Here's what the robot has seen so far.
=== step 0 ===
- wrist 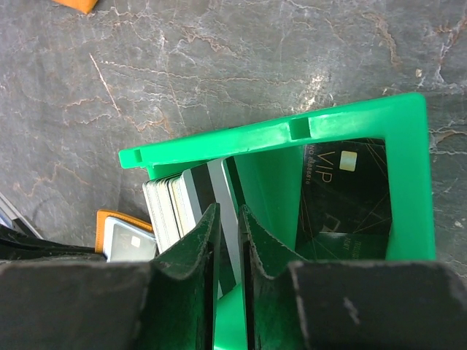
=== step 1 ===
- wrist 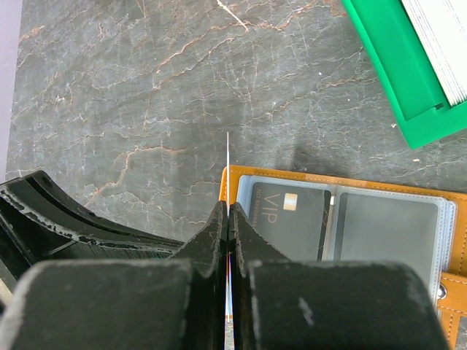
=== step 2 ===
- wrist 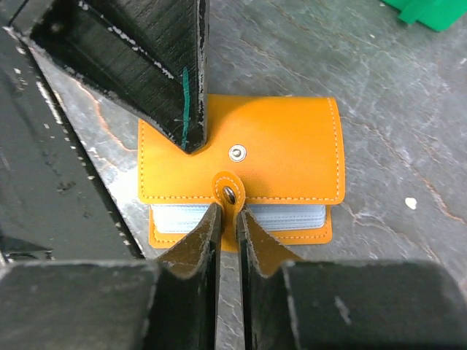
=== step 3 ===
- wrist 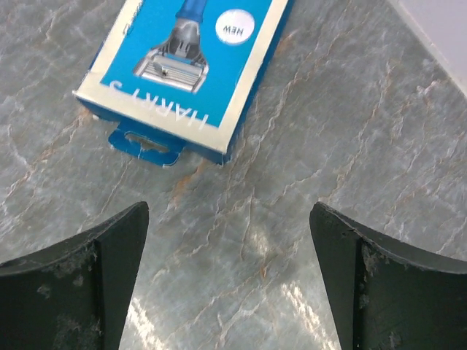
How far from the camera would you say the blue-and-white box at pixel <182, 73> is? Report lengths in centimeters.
19.9
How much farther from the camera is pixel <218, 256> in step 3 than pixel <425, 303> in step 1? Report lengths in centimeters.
18.0
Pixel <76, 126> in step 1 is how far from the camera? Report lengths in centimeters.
35.3
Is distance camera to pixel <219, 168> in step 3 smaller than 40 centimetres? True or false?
true
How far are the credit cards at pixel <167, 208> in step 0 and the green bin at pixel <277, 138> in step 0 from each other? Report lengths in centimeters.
10.1
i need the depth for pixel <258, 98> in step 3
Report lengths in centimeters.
23.2
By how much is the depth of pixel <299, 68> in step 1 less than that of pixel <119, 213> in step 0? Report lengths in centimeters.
7.7
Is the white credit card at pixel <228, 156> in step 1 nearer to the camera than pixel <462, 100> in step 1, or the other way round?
pixel <462, 100> in step 1
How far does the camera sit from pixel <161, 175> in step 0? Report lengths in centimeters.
18.4
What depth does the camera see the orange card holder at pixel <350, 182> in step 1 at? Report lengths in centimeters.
19.5
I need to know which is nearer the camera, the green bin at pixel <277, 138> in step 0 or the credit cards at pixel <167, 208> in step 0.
green bin
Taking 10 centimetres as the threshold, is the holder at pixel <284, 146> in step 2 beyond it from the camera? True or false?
true
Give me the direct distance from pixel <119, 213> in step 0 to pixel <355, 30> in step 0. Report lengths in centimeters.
25.9
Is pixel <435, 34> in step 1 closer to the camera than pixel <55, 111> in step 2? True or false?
true
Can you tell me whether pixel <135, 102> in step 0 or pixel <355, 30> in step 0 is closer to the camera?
pixel <355, 30> in step 0
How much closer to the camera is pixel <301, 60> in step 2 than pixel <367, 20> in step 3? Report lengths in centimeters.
5.9
